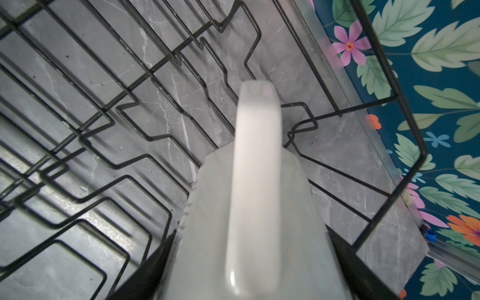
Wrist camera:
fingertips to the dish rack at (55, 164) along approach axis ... 2.8 inches
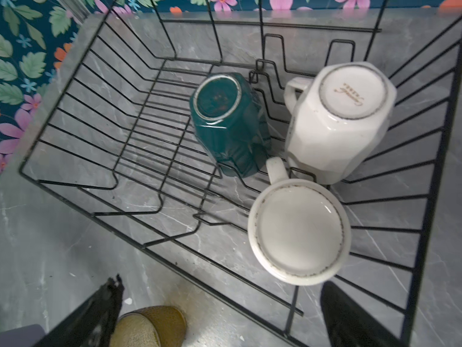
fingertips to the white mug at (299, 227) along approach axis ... 2.8 inches
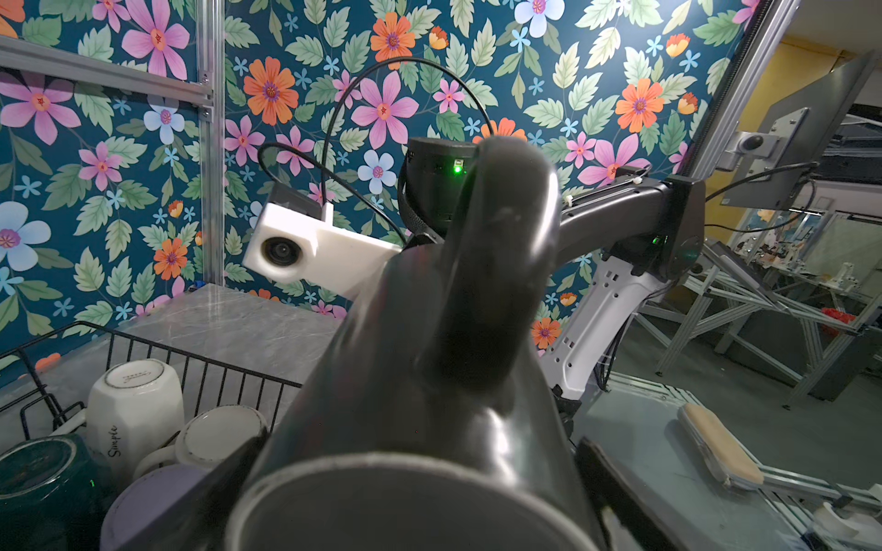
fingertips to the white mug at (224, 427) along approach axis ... 6.6 inches
